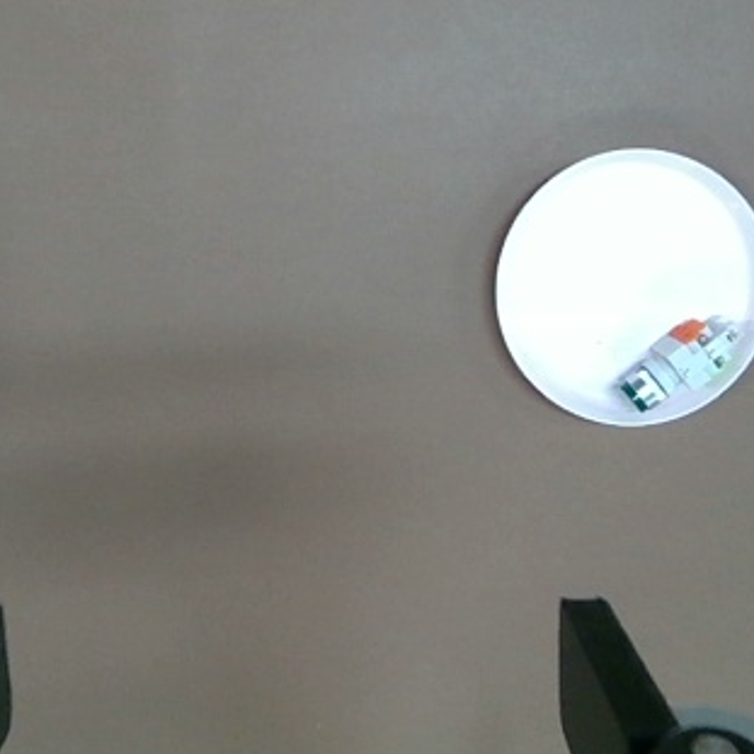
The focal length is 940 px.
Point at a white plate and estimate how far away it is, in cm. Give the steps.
Location: (633, 243)
Edges: (635, 151), (635, 425)
Apparent span = 425 − 151 = 274 px
Physical span ≈ 18.3 cm
Depth = focal length × physical span / apparent span = 940 × 18.3 / 274 = 62.8 cm
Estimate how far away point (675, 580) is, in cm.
65.8
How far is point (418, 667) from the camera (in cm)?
66.6
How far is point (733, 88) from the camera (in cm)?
62.5
